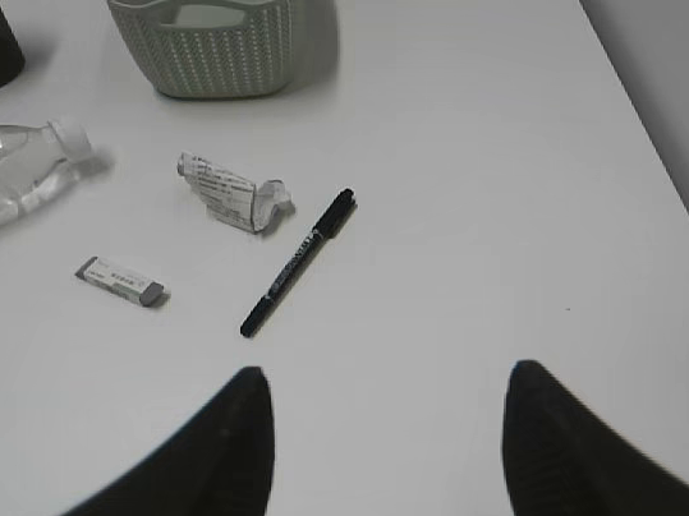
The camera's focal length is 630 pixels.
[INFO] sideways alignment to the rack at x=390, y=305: Not in view
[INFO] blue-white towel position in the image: Blue-white towel not visible
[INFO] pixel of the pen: x=297, y=262
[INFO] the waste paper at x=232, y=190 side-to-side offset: 102 mm left
